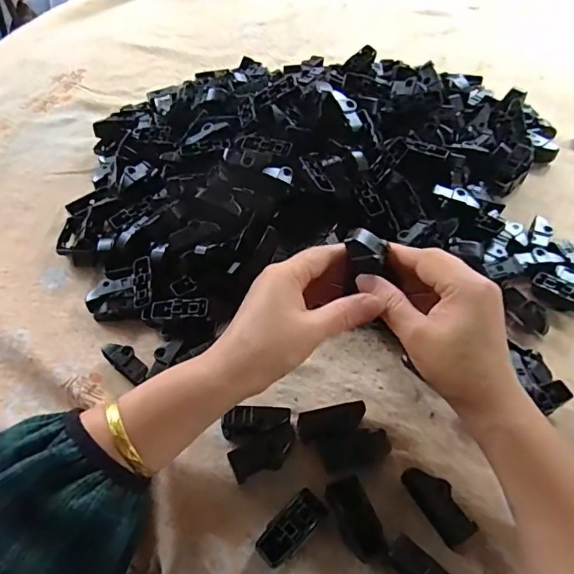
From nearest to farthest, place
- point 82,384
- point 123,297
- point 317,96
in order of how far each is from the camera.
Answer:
point 82,384
point 123,297
point 317,96

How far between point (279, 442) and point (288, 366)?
0.237 feet

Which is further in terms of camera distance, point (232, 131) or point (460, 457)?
point (232, 131)

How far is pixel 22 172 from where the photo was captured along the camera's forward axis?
0.547 metres

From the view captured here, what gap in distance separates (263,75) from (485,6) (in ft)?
1.598

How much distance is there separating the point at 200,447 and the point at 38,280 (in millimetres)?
234

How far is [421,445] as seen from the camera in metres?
0.350

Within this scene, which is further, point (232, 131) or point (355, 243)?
point (232, 131)

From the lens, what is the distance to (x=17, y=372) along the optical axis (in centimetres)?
37.3

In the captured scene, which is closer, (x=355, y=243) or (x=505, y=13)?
(x=355, y=243)

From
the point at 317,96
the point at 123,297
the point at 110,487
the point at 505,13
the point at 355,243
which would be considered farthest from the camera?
the point at 505,13

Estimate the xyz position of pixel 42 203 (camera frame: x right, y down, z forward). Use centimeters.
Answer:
(-27.3, -9.3, 51.2)

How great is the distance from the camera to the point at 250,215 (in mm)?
418

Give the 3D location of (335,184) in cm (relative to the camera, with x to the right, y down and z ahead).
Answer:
(4.0, -8.8, 41.6)

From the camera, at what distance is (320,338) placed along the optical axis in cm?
29.5

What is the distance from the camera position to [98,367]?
1.260ft

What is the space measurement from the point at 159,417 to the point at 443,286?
0.188m

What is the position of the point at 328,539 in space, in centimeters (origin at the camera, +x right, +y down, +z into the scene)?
(2.5, 16.0, 30.6)

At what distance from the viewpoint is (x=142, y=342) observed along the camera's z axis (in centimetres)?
40.0

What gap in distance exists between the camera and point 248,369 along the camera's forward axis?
0.916 feet

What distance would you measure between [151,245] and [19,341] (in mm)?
137

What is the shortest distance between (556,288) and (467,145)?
16.4cm

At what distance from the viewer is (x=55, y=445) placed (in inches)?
10.44
